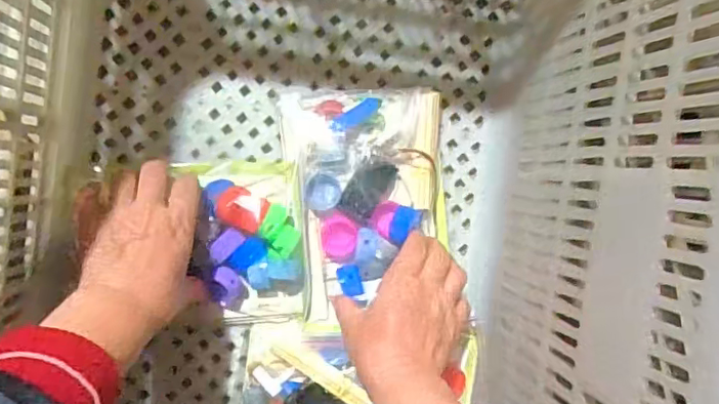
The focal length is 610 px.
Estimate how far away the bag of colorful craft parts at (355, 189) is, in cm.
52.4
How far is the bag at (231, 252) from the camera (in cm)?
51.4
